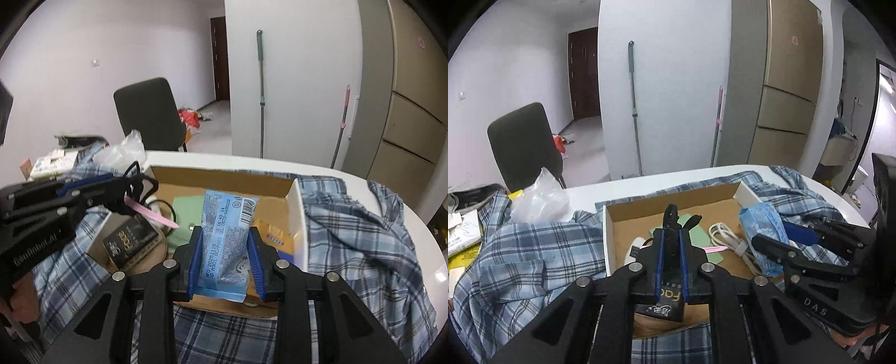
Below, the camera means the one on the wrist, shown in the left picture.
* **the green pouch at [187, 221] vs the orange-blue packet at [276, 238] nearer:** The orange-blue packet.
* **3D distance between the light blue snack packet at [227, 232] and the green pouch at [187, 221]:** 0.131 m.
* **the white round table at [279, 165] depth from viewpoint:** 0.337 m.
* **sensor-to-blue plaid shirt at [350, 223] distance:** 0.182 m.
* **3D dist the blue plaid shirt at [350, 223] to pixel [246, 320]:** 0.177 m.
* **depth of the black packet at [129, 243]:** 0.158 m.
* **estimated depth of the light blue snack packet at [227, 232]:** 0.103 m.
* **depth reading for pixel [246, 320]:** 0.133 m.
